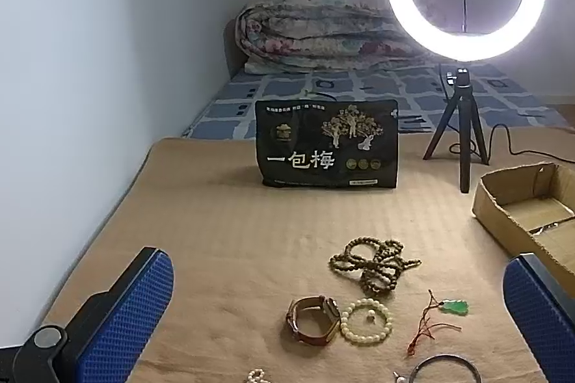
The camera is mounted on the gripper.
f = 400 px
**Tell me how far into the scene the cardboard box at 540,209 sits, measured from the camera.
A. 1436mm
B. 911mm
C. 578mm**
C

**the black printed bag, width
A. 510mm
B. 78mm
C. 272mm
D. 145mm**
D

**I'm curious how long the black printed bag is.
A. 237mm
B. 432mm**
A

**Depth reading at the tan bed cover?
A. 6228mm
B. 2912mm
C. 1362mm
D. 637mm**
D

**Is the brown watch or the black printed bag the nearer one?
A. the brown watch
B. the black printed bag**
A

